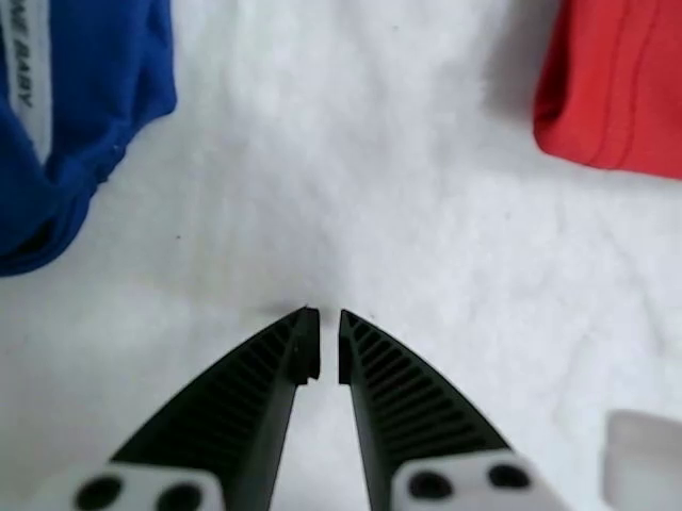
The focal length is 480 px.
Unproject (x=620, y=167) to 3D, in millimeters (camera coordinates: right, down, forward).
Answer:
(59, -19, 102)

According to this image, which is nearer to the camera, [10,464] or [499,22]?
[499,22]

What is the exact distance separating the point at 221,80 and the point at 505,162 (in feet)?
0.227

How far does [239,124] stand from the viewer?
0.113 meters

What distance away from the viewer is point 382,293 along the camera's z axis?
127 mm

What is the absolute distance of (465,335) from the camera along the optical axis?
13.0 cm

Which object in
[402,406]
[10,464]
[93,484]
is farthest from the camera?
[10,464]

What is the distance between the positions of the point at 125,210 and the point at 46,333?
0.145ft

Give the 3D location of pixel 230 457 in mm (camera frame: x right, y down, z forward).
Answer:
(-18, 33, 78)

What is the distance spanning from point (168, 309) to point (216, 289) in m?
0.015

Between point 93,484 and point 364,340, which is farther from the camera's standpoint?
point 364,340

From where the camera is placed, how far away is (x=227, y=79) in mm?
110

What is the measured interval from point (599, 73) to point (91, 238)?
12.2 cm

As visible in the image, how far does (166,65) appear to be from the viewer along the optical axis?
10.4 centimetres

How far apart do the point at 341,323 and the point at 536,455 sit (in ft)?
0.240

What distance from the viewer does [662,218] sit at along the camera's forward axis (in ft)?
0.389

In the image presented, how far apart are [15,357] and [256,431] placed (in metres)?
0.093

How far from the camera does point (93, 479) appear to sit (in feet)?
0.224

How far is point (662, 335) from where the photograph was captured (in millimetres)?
129

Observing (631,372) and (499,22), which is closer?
(499,22)

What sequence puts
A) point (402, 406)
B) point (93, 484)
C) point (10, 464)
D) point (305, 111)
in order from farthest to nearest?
point (10, 464)
point (305, 111)
point (402, 406)
point (93, 484)

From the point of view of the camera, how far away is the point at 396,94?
11.0 cm

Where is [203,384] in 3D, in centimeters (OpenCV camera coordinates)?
(-2.7, 2.5, 9.4)
